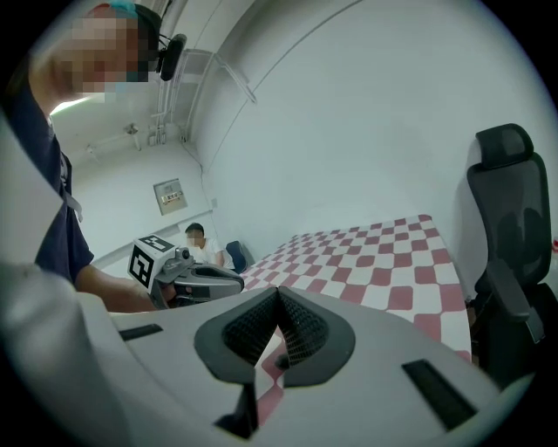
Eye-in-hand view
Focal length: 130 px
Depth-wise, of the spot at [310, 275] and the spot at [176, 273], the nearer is the spot at [176, 273].
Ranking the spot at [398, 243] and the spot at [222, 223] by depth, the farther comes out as the spot at [222, 223].
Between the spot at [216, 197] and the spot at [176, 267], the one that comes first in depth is the spot at [176, 267].
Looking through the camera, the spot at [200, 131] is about 173.5 cm away.
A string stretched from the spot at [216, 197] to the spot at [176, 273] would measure 221.3 cm.
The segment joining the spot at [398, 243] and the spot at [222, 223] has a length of 243.7 cm.
